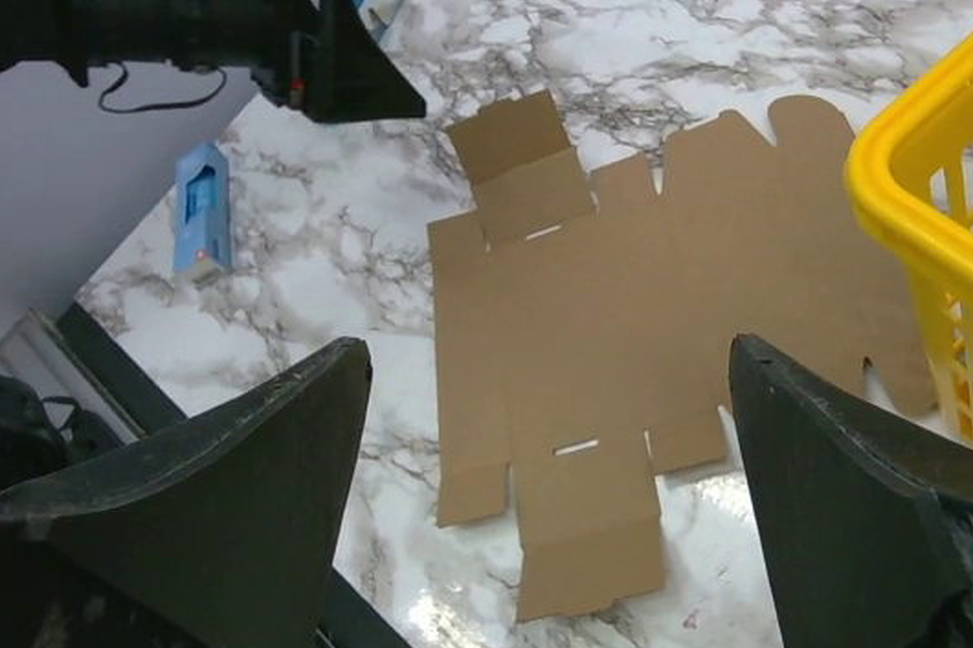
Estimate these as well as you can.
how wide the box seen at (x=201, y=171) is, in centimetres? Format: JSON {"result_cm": 5.2}
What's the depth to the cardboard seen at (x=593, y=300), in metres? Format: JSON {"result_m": 0.518}
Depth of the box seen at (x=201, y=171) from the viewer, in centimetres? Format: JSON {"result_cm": 72.8}
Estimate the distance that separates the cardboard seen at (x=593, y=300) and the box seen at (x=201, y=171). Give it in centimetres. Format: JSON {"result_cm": 46.1}
